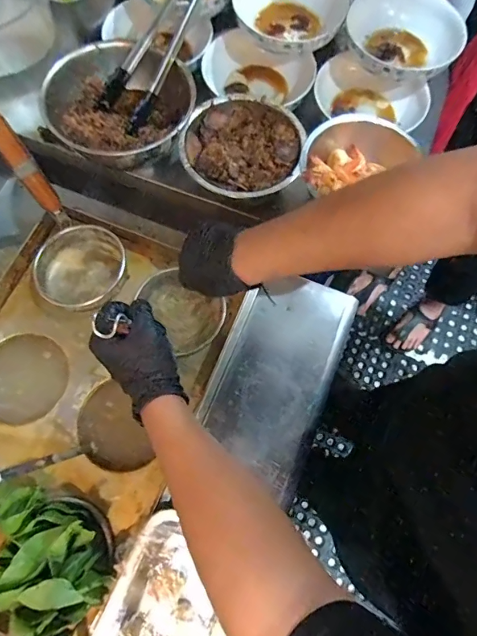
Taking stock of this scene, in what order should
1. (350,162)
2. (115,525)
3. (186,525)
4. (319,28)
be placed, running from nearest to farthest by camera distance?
(186,525)
(115,525)
(350,162)
(319,28)

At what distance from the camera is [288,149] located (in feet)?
1.890

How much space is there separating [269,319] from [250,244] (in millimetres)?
257

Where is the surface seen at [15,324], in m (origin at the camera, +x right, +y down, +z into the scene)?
(-0.325, 0.010, 0.608)

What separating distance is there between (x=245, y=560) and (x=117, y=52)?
668 mm

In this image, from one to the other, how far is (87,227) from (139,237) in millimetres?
79

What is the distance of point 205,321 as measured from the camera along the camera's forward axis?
2.132 feet

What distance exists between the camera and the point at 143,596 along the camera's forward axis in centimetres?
48.0

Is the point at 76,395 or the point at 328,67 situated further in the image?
the point at 328,67

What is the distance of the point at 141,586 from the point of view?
0.480m

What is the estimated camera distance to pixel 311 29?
2.178 feet

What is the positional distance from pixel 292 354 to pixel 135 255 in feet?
0.930

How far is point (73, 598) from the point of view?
443 mm

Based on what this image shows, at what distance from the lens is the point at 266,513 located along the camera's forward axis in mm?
340

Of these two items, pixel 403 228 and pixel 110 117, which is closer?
pixel 403 228

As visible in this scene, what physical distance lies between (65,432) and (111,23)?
64.8 centimetres

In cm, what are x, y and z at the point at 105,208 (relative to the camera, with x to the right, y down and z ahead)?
(-21.5, -17.7, 67.4)

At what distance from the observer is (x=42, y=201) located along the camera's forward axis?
60.5 centimetres

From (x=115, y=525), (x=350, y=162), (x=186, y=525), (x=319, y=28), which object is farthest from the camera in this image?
(x=319, y=28)

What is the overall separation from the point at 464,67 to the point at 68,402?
0.780 metres

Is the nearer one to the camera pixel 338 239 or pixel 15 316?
pixel 338 239

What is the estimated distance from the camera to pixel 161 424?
0.386 meters

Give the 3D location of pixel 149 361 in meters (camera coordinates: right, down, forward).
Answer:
(-0.091, 0.044, 0.424)
